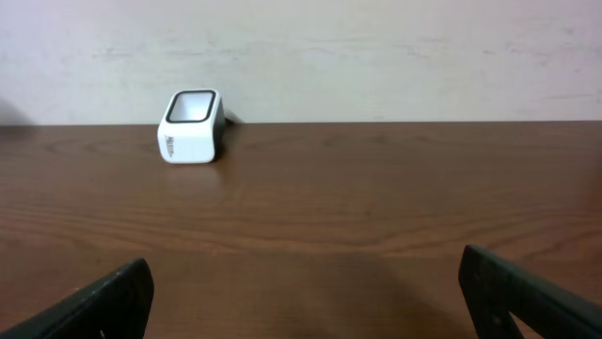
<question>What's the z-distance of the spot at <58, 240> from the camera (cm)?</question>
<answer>35.4</answer>
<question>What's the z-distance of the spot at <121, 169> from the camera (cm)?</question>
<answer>49.1</answer>
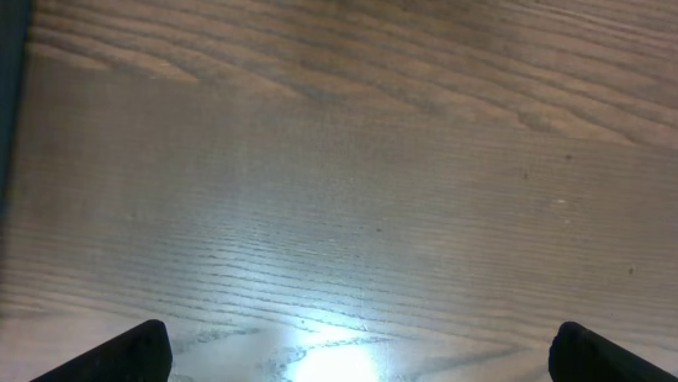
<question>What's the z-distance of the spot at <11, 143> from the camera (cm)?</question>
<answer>29.1</answer>
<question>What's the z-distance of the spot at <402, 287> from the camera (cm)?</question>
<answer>31.7</answer>
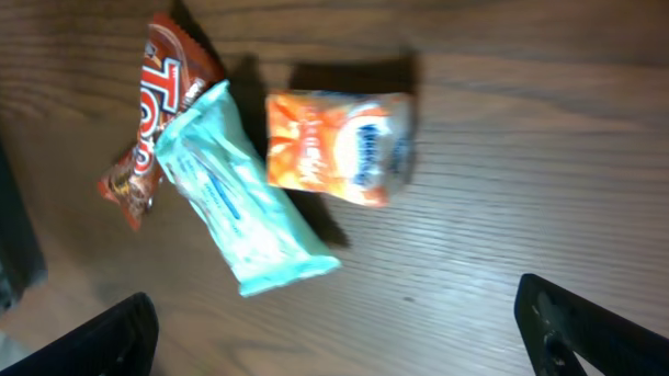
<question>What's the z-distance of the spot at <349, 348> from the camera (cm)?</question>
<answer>25.7</answer>
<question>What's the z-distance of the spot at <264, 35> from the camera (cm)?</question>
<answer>19.8</answer>
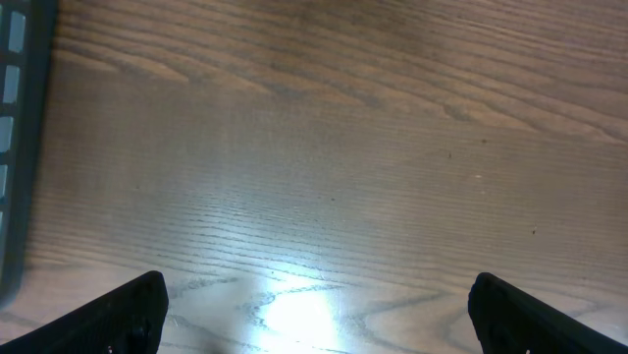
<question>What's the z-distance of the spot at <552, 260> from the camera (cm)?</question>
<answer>34.7</answer>
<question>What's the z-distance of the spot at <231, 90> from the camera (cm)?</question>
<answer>28.9</answer>
